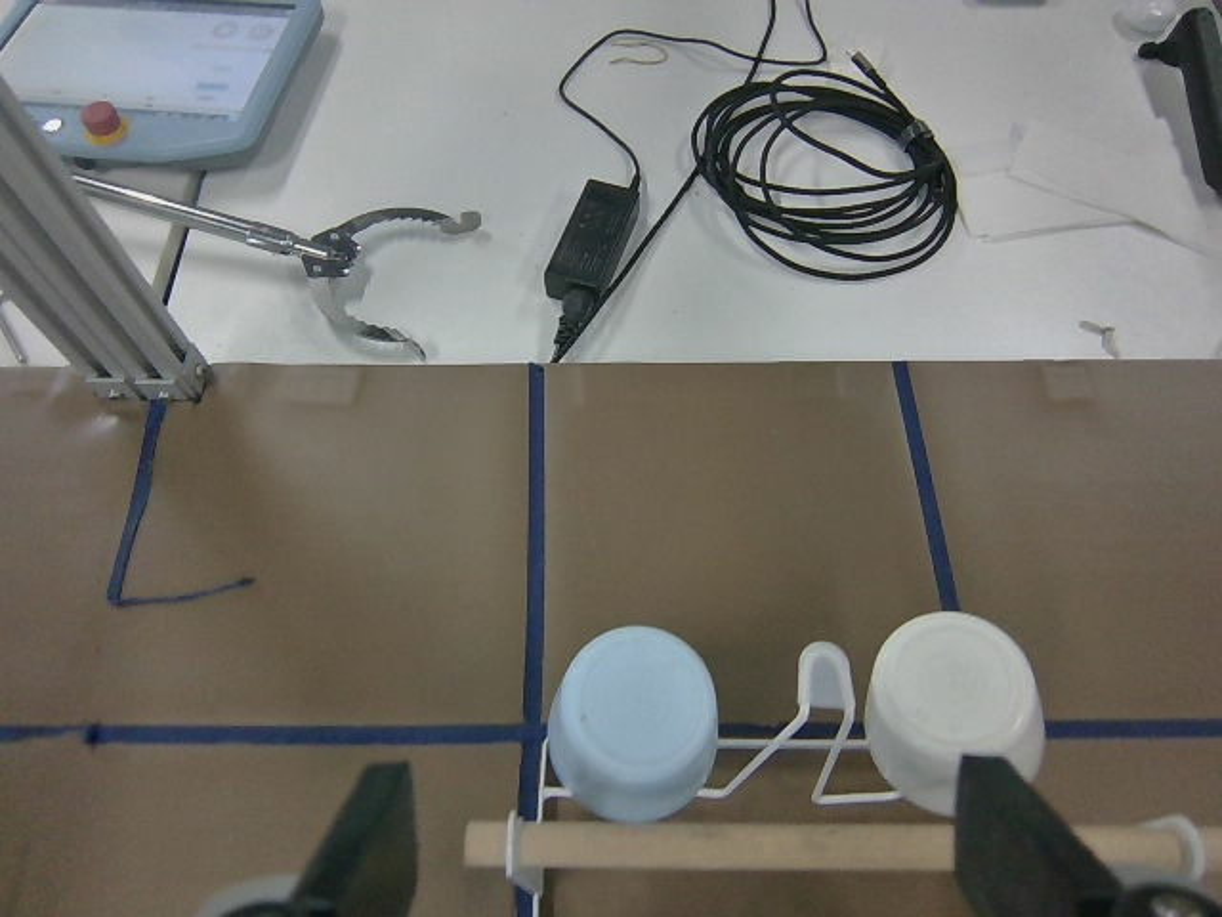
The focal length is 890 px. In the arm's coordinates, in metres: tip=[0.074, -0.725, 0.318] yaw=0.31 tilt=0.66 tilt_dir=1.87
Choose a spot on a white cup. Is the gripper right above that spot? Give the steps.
White cup: at (634, 707)
Spot straight below the gripper: (655, 873)
Gap right in the picture ≈ -0.005 m
Gap up in the picture ≈ 0.056 m
Picture right, in the arm's axes = (cos(yaw), sin(yaw)) = (cos(0.31), sin(0.31)) = (0.952, 0.305)
Picture up, in the arm's axes = (-sin(yaw), cos(yaw)) = (-0.305, 0.952)
Move = gap right · picture right + gap up · picture up = -0.005 · (0.952, 0.305) + 0.056 · (-0.305, 0.952) = (-0.022, 0.052) m
Goal = tip + move = (0.074, -0.725) + (-0.022, 0.052) = (0.052, -0.673) m
Distance to move = √((-0.022)² + 0.052²) = 0.056 m
Lined up (within 0.02 m)? 0.056 ≥ 0.02, so no
